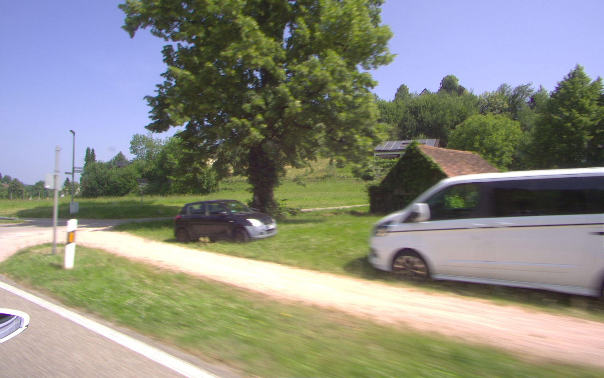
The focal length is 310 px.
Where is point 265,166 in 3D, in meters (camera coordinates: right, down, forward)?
(-2.20, -1.63, 18.70)

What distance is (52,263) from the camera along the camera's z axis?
6.37m

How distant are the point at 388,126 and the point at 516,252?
33.7ft

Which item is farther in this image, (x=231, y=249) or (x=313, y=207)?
(x=313, y=207)

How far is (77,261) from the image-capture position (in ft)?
20.6

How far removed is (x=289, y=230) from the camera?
11.7 metres

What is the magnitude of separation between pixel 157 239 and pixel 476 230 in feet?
35.8

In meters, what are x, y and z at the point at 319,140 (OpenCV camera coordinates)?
(0.76, -2.27, 13.57)

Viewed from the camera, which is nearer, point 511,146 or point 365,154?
point 365,154

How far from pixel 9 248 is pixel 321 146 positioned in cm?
1133

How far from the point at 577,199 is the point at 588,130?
3955 cm

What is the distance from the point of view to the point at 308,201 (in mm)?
33041

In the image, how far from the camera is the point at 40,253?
24.0ft

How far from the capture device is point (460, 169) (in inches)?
757

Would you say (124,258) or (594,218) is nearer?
(594,218)

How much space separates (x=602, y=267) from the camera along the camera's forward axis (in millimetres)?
4217

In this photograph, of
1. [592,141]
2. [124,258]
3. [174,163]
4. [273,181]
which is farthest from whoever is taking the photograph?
[174,163]

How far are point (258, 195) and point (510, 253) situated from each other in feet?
49.8

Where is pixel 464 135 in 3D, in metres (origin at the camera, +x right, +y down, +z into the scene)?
(27.53, -9.64, 52.40)

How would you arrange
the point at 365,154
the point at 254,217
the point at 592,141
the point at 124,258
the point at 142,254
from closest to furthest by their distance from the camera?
the point at 124,258, the point at 142,254, the point at 254,217, the point at 365,154, the point at 592,141

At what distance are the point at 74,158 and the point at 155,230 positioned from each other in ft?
45.8

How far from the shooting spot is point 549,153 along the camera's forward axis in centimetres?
3286

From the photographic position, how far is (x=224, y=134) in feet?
46.9
